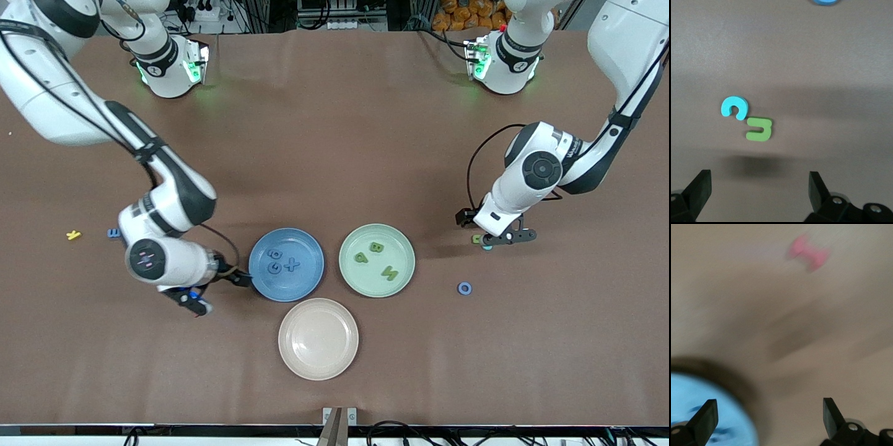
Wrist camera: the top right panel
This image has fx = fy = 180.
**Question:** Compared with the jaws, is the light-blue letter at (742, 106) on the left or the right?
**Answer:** The light-blue letter at (742, 106) is positioned to the gripper's left.

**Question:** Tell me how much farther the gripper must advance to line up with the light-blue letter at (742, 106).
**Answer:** The along-axis distance from the fingertips to the light-blue letter at (742, 106) works out to 0.5 inches.

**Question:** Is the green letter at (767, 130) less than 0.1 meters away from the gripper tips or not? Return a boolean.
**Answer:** True

